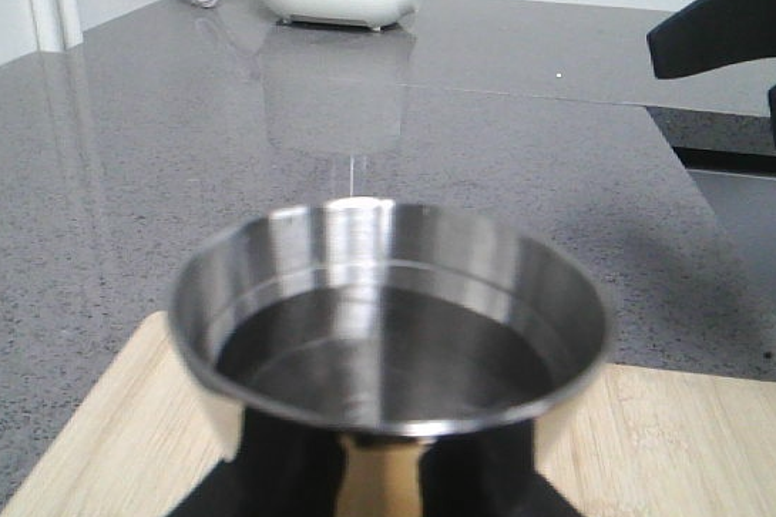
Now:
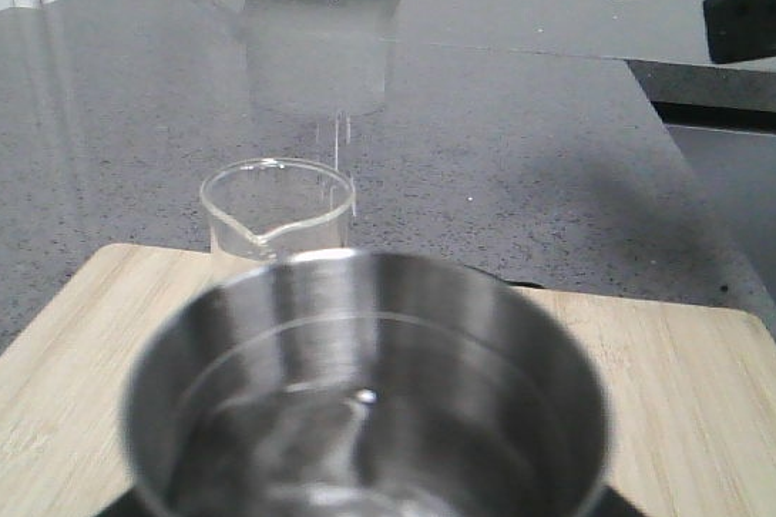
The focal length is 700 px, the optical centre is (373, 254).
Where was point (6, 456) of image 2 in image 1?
out of view
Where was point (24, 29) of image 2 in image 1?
[50, 74]
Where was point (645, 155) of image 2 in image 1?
[674, 210]
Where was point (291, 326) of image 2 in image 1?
moved
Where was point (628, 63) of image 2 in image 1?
[648, 109]
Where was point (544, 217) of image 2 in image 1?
hidden
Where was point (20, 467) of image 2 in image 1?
out of view
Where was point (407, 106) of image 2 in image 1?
[434, 156]
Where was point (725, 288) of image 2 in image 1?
[769, 355]
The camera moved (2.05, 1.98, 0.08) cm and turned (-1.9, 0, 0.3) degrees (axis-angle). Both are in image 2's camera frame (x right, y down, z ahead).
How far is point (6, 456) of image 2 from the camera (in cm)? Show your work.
Same point in image 1: out of view, so can't triangulate
Estimated depth ≈ 20.6 cm
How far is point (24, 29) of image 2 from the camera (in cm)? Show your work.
Same point in image 1: (50, 74)
Lens distortion: small
With the camera's turn undone = (50, 74) rotated by (1.9, 0, -0.3) degrees = (46, 51)
Disparity in x = 46 - 24 = 22 px
Pixels from centre = 46 - 373 = -327 px
Depth = (focal length × move right - pixels from centre × move ahead) / disparity = (700 × 2.05 - (-327) × 0.08) / 22 = (1435 - (-26.16)) / 22 = 1461.16 / 22 = 66.4 cm
